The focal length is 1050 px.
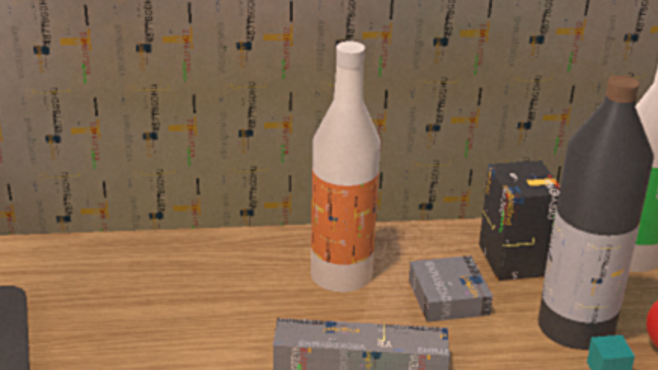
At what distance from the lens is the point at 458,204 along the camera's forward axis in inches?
70.03

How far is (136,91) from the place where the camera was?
160.6 centimetres

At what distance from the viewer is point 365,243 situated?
48.58 inches

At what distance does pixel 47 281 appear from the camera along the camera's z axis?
125.9 centimetres

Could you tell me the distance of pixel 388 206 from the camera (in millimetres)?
1766

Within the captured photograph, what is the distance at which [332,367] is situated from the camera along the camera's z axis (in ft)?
3.69

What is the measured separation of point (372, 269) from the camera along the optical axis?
127.5 cm

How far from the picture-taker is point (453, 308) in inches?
47.64

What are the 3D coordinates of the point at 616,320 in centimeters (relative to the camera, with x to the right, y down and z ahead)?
(32.2, 15.2, 118.2)

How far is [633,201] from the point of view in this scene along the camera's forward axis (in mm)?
1082
